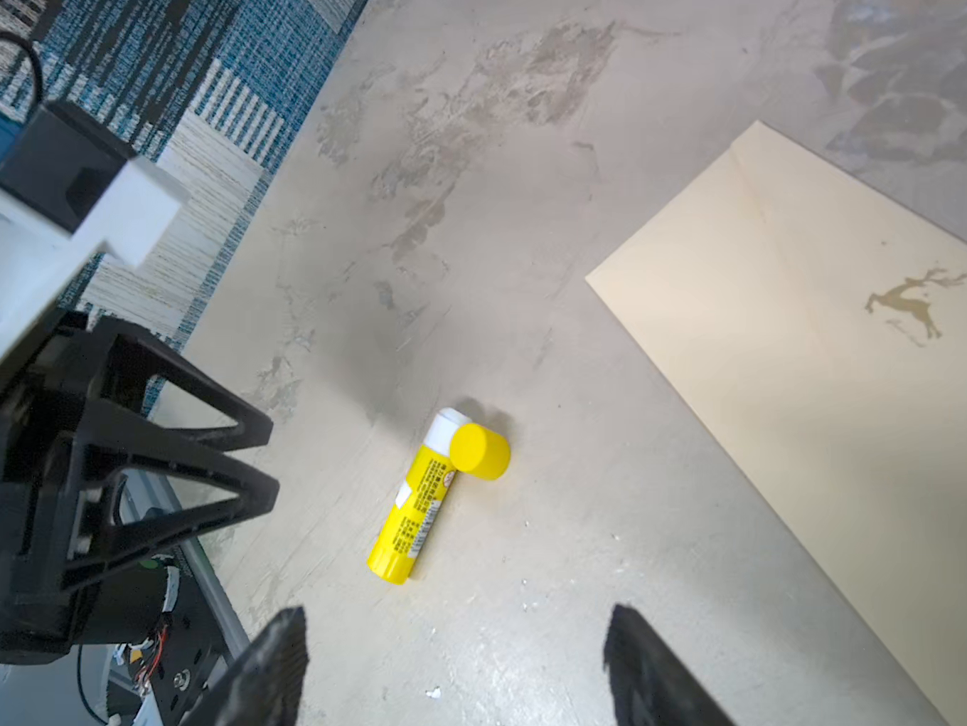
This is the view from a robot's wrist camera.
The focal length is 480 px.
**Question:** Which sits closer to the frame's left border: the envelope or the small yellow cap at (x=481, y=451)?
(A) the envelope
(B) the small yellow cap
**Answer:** B

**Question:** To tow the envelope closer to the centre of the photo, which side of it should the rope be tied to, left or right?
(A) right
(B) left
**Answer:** B

